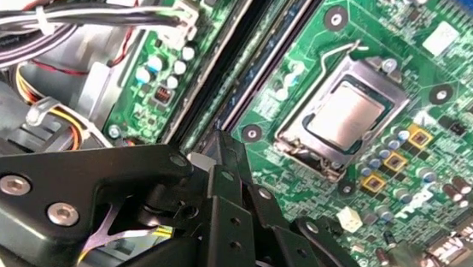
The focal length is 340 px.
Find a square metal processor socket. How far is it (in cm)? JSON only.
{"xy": [348, 113], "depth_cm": 19.0}
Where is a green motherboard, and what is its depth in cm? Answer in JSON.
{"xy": [356, 130], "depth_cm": 19.5}
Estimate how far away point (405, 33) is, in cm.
17.2
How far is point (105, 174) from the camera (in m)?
0.094
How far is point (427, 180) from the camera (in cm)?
21.0
